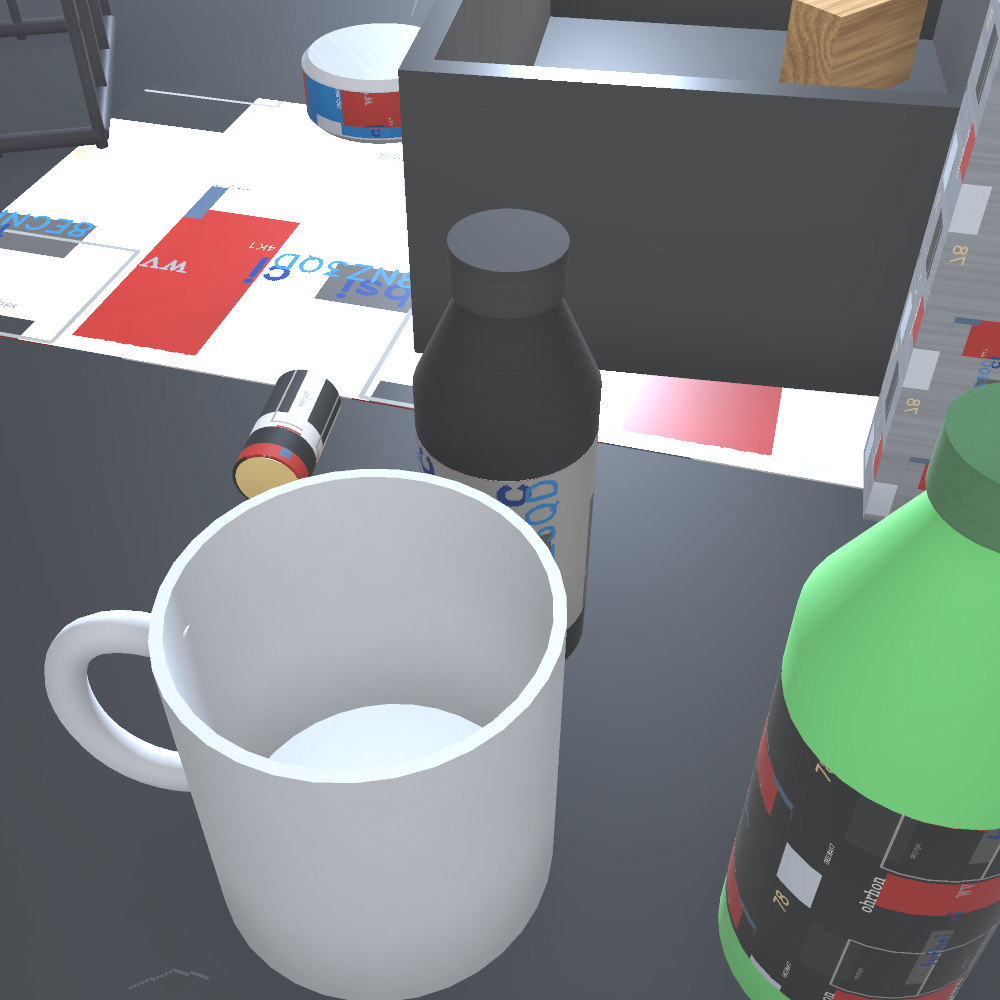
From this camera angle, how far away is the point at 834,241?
42.3cm

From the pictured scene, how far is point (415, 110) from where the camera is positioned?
415 millimetres

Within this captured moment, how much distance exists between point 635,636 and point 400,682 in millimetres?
80

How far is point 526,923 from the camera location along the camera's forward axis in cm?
30.3

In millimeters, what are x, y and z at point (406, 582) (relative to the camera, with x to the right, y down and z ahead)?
(-25, 22, 314)

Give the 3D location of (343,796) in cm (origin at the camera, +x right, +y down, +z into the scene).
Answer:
(-3.0, 5.8, 22.7)

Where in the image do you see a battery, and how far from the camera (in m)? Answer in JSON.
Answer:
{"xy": [288, 433], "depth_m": 0.410}

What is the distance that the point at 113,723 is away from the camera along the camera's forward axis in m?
0.303

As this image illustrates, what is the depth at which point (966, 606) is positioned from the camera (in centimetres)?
19.5

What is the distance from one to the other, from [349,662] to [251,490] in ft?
0.339

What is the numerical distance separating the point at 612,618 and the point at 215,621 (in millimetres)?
143

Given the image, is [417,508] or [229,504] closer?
[417,508]

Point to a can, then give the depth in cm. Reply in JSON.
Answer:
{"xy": [357, 81], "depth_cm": 60.3}

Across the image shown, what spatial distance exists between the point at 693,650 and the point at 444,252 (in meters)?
0.185

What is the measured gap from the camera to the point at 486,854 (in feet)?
0.852

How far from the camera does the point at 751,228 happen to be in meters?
0.425

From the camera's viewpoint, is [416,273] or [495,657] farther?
[416,273]

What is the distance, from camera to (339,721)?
1.134 ft

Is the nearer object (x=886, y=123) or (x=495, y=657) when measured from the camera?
(x=495, y=657)
